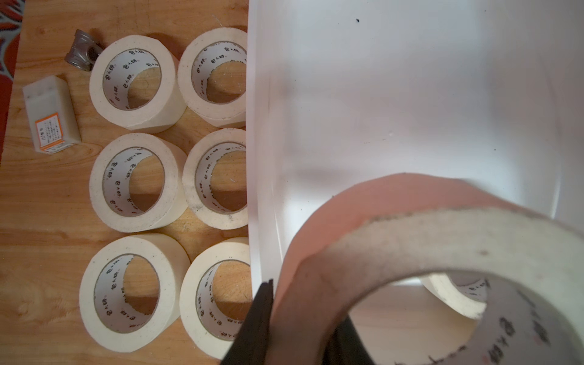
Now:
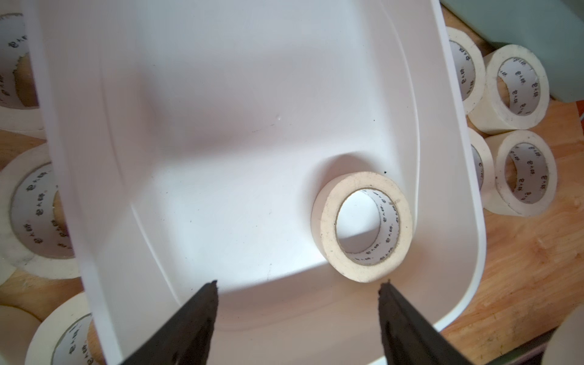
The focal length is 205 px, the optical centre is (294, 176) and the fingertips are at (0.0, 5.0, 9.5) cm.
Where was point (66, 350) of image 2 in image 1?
[204, 283]
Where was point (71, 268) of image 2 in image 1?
[222, 221]
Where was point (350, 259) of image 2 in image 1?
[455, 287]
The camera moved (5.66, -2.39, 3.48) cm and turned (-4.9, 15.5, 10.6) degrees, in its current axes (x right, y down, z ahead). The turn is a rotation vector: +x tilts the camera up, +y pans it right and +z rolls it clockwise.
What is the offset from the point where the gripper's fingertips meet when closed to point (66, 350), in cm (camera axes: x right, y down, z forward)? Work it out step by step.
In image 1: (204, 283)
Lens distortion: small
Without the rotation = (204, 283) rotated by (4.9, -15.5, -10.6) degrees = (158, 298)
Parallax in x = 158 − 66 = 92 px
Pixels from centre = 158 − 294 = -136 px
Depth = (focal length × move right − pixels from centre × move ahead) ÷ parallax = (205 × 5.66 − (-136) × 3.48) ÷ 92 = (1160.3 − (-473.28)) ÷ 92 = 1633.58 ÷ 92 = 17.8 cm
Right of the camera ≈ -19.9 cm
Down from the camera ≈ 14.2 cm
Offset = (right, down, depth) − fingertips = (-19.9, 14.2, 17.8) − (0.0, 5.0, 9.5) = (-19.9, 9.2, 8.3) cm
Between the fingers? no
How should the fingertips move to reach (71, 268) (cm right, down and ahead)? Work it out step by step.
In image 1: (222, 221)
Lens distortion: small
Without the rotation = (222, 221) rotated by (4.9, -15.5, -10.6) degrees = (164, 227)
Parallax in x = 164 − 71 = 93 px
Pixels from centre = 164 − 294 = -130 px
Depth = (focal length × move right − pixels from centre × move ahead) ÷ parallax = (205 × 5.66 − (-130) × 3.48) ÷ 93 = (1160.3 − (-452.4)) ÷ 93 = 1612.7 ÷ 93 = 17.3 cm
Right of the camera ≈ -18.9 cm
Down from the camera ≈ 7.3 cm
Offset = (right, down, depth) − fingertips = (-18.9, 7.3, 17.3) − (0.0, 5.0, 9.5) = (-18.9, 2.3, 7.8) cm
Between the fingers? no
